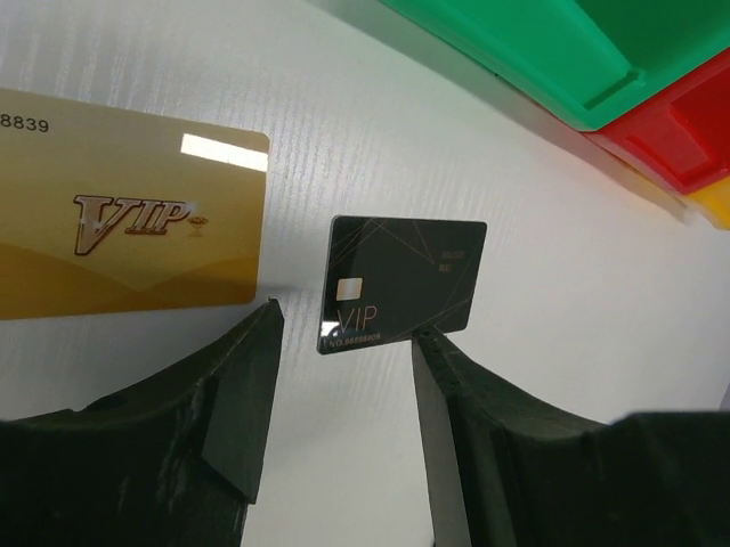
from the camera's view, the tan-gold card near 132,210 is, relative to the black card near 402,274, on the left.
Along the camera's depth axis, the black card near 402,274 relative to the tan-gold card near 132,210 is farther.
